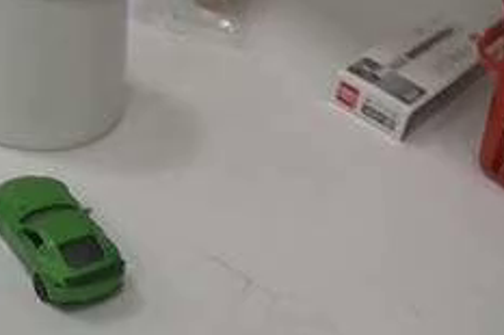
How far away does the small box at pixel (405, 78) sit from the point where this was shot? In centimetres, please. 55.0
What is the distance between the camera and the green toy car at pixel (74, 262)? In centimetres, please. 36.9
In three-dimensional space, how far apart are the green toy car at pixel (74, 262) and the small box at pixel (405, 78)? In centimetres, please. 27.1
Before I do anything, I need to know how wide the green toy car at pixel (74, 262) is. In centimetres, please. 3.5
